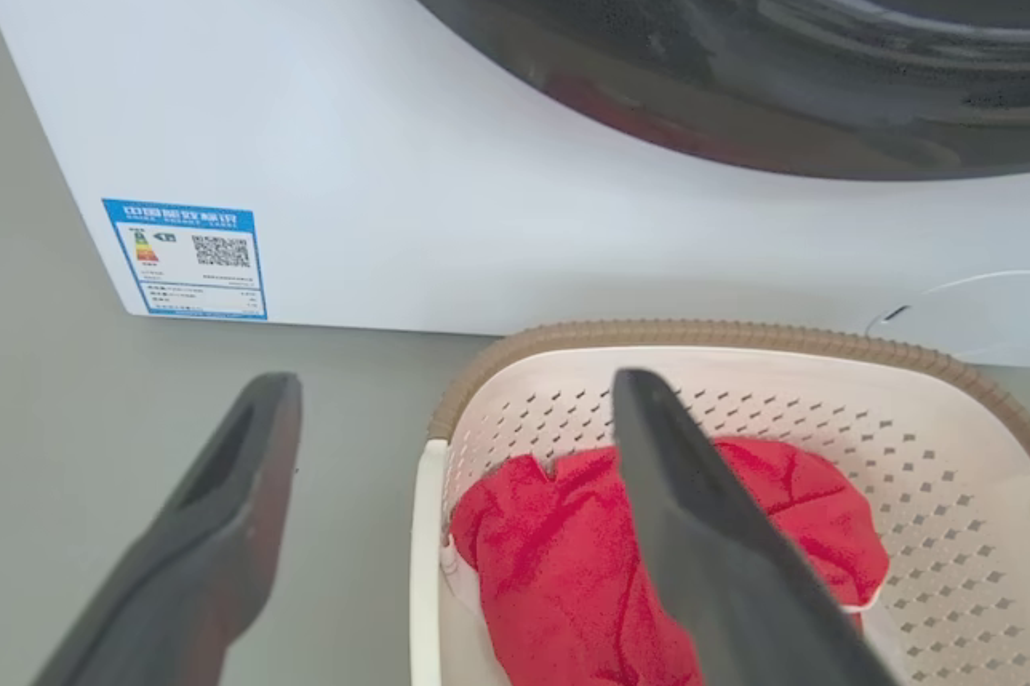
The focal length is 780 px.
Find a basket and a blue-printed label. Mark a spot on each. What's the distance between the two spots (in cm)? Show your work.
Basket: pixel (952, 464), depth ≈ 37.6 cm
Blue-printed label: pixel (191, 243), depth ≈ 39.5 cm
Offset across the image ≈ 39.3 cm
Depth offset = 39.5 - 37.6 = 1.9 cm
Distance = √(offset across the image² + depth offset²) = √(39.3² + 1.9²) = 39.3 cm
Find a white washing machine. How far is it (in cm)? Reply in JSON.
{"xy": [851, 27], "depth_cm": 24.7}
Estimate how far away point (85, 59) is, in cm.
28.9
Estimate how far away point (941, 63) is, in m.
0.255
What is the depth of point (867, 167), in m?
0.294
